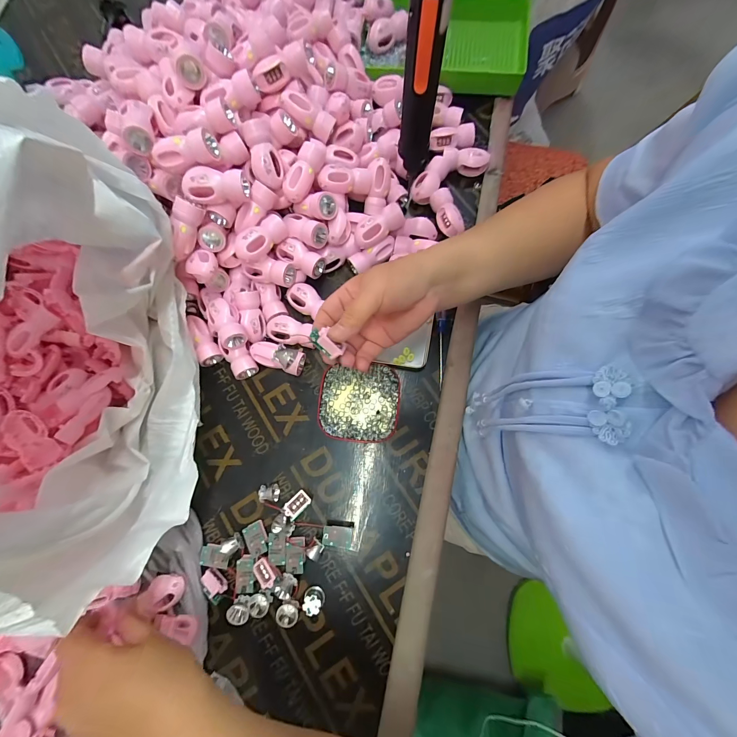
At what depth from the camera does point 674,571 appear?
6.34 inches

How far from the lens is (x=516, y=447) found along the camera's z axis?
0.820ft

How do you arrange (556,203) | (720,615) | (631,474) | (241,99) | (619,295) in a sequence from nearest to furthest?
(720,615) → (631,474) → (619,295) → (556,203) → (241,99)

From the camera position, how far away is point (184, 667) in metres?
0.261

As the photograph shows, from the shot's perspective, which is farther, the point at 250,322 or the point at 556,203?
the point at 250,322

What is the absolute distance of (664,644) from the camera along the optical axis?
15.2 centimetres

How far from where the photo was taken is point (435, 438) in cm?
38.4

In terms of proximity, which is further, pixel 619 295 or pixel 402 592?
pixel 402 592

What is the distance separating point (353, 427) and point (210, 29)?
495mm

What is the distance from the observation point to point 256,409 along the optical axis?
410 mm

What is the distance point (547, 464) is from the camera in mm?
223

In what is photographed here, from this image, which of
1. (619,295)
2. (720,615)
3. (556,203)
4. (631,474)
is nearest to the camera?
(720,615)

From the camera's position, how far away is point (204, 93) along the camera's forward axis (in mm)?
354

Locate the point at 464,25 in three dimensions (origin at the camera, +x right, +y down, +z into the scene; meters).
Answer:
(0.162, -0.575, 0.535)

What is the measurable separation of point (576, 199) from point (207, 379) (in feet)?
1.536

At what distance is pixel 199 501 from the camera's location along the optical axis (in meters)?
0.385

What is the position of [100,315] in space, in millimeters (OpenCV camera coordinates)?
(-269, -53, 319)

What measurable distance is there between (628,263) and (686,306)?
50mm

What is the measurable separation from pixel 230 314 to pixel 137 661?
32.8cm

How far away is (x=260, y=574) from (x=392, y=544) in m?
0.150

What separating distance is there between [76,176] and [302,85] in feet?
0.993

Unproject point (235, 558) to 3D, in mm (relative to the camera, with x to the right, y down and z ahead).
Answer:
(-155, 221, 371)

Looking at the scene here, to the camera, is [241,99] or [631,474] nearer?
[631,474]
